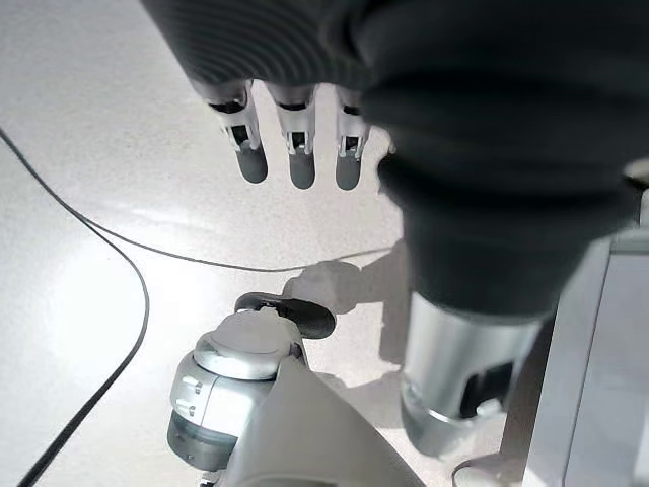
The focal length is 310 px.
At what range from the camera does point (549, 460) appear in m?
0.541

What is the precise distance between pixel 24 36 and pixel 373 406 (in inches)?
38.20

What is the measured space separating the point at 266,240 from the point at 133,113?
33.9 centimetres

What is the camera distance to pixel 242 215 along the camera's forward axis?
618 mm

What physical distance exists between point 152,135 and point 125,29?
0.673ft

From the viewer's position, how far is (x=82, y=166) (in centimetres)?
56.6

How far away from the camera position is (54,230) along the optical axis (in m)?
0.554

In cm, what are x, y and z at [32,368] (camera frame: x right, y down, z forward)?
(-49.0, 17.3, 53.3)

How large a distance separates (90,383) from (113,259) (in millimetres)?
221

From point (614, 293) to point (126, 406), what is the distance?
85.1 centimetres

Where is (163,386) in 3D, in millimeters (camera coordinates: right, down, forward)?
(-286, 217, 573)

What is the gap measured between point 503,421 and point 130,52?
1.058 m

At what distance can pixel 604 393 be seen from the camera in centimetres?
48.2

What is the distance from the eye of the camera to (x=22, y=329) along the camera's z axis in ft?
1.756

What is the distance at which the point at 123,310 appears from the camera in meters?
0.567

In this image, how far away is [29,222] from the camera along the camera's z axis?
54.7 cm

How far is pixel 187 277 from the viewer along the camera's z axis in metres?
0.592

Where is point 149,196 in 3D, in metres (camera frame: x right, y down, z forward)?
(-0.319, -0.134, 0.586)
